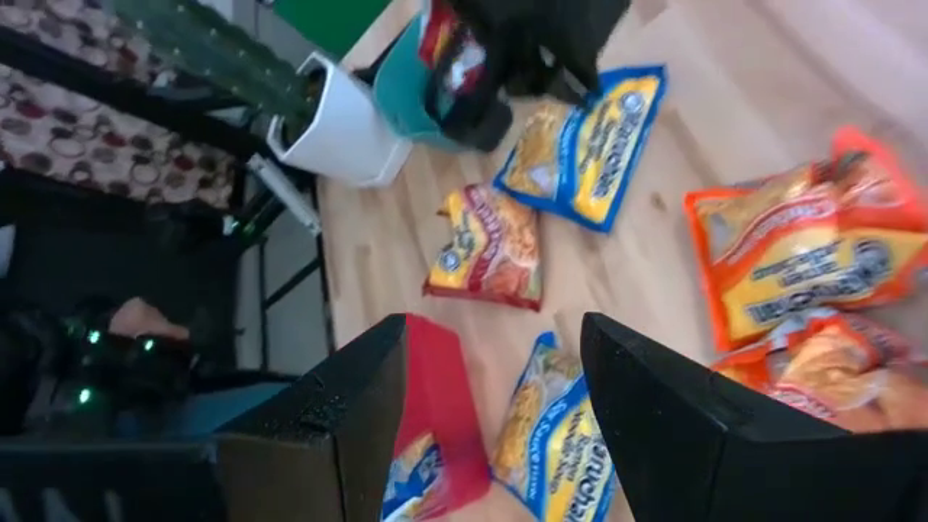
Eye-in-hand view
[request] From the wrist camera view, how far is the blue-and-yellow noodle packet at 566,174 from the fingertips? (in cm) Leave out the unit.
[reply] 33.6
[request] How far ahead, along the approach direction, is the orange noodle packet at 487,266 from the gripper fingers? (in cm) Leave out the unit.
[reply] 32.4
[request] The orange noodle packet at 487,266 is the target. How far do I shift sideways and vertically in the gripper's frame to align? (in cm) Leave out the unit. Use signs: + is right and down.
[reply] (1.5, 10.8)
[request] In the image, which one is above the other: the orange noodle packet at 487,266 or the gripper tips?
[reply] the orange noodle packet at 487,266
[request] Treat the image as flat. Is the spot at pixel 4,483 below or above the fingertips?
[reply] below
